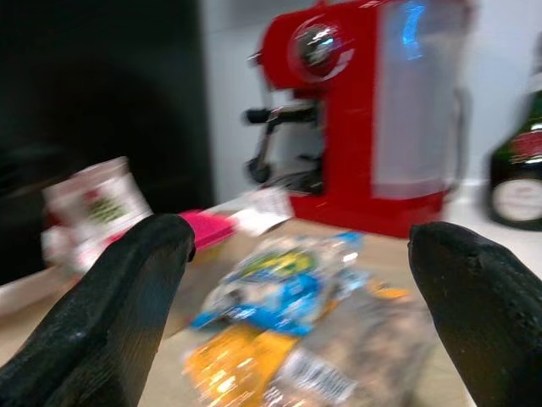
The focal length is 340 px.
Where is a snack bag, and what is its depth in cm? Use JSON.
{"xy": [281, 287], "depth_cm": 22.3}
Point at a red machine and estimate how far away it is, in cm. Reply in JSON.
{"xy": [371, 67], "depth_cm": 37.9}
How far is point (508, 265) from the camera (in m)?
0.067
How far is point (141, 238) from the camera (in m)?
0.076
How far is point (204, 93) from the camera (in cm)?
79.5
